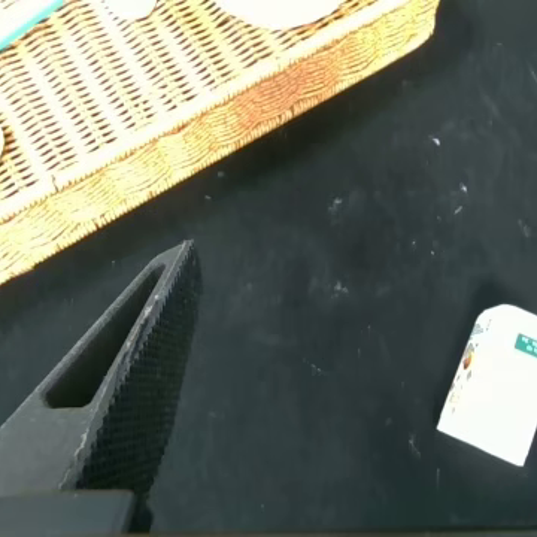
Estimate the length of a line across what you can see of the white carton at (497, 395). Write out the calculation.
Physical span ≈ 7.8 cm
Endpoints: (478, 449), (527, 313)
Span in the image = √((527 − 478)² + (449 − 313)²) = 145 px
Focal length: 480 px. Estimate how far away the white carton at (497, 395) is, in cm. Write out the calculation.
Distance from the camera = focal length × physical span ÷ span in the image = 480 × 7.8 ÷ 145 = 25.8 cm
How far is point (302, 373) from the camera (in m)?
0.293
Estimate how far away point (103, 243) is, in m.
0.303
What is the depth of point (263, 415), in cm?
28.7
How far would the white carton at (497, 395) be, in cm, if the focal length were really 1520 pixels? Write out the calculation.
Distance from the camera = focal length × physical span ÷ span in the image = 1520 × 7.8 ÷ 145 = 81.8 cm
